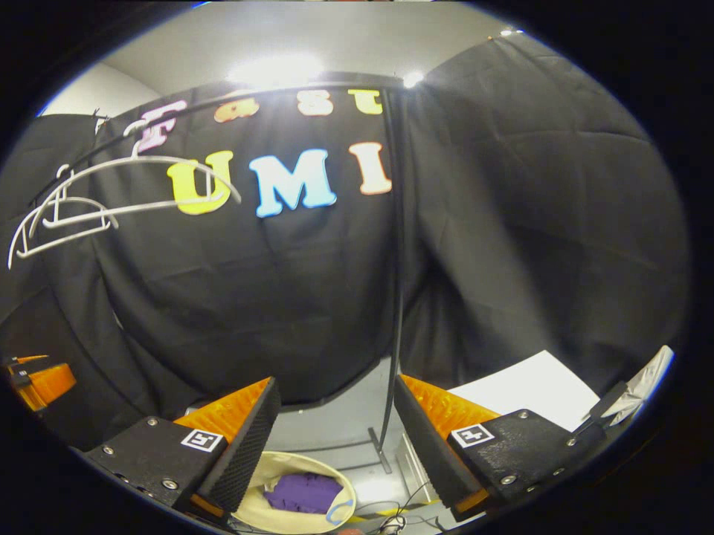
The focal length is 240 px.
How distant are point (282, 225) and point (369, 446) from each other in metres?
1.185

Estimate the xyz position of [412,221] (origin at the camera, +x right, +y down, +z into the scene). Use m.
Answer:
(0.277, -0.256, 1.145)

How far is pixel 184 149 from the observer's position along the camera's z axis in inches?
30.94

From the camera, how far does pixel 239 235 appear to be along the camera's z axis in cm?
92.4

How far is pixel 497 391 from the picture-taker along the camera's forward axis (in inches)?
20.16

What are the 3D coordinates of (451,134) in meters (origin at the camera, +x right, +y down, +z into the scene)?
(0.443, -0.674, 0.865)

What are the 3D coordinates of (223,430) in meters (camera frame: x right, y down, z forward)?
(-0.058, 0.085, 0.072)

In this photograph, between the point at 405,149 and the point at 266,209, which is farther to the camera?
the point at 405,149

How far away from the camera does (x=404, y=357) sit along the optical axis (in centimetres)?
131.1

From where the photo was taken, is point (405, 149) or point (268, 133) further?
point (405, 149)

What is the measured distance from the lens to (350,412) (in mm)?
983

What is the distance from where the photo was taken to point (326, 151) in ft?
3.245

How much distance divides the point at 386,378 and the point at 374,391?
121 millimetres

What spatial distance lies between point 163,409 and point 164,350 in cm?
38.8

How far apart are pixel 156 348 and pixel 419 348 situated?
4.634 ft

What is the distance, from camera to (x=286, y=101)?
0.883 metres

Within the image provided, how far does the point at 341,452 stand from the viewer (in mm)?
739

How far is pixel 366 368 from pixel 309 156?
1.304m

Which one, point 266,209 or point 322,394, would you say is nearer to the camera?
point 266,209

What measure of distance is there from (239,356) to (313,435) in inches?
22.06

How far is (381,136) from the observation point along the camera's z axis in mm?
1052
